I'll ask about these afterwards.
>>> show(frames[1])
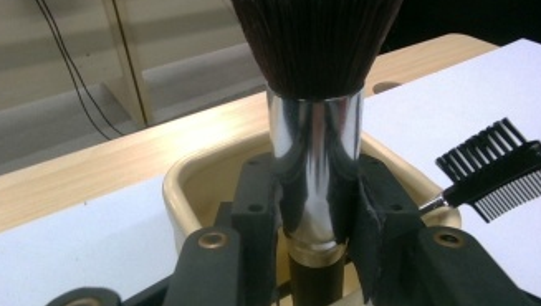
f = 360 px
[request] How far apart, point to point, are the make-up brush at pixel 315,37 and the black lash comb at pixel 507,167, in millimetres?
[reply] Around 72 mm.
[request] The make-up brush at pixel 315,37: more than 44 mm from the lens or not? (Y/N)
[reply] Y.
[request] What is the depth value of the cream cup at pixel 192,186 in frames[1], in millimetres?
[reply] Around 134 mm.
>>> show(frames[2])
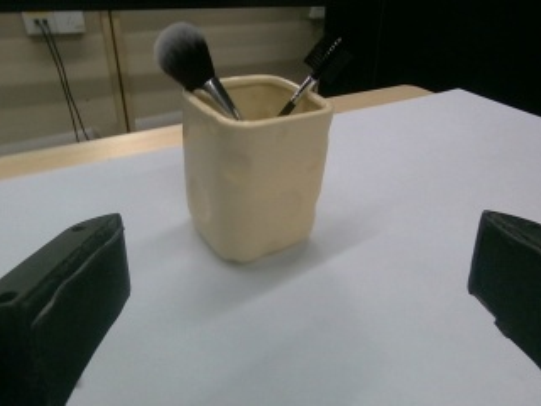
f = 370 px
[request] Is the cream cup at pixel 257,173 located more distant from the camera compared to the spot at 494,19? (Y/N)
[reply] N.
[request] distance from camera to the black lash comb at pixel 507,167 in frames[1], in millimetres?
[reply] Around 99 mm.
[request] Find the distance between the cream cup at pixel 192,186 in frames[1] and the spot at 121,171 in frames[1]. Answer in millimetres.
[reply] Around 211 mm.
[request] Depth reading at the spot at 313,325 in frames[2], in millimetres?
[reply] Around 226 mm.
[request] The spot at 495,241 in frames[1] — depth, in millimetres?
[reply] Around 236 mm.
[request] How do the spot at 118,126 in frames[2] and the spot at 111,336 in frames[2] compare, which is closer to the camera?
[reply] The spot at 111,336 in frames[2].
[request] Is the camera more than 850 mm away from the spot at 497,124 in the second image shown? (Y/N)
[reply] N.
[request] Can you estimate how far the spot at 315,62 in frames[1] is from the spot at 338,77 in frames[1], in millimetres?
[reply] Around 6 mm.
